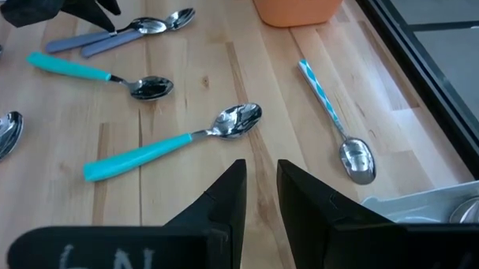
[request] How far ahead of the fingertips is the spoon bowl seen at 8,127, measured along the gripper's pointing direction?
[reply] Roughly 0.153m.
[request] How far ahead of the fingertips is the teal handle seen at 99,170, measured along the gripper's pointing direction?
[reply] Roughly 0.123m.
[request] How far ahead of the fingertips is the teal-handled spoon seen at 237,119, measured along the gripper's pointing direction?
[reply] Roughly 0.177m.
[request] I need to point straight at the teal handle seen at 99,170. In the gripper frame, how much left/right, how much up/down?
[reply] 0.150m left / 0.071m down.
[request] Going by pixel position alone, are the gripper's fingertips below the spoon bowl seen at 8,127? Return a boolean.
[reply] True.
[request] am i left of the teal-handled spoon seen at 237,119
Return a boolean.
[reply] False
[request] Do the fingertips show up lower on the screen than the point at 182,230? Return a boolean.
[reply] False.
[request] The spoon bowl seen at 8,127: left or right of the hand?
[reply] Left.
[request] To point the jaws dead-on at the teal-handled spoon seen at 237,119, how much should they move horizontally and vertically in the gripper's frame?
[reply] 0.015m left / 0.036m down.
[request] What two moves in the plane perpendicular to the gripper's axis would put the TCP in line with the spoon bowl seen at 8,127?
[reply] 0.255m left / 0.037m down.
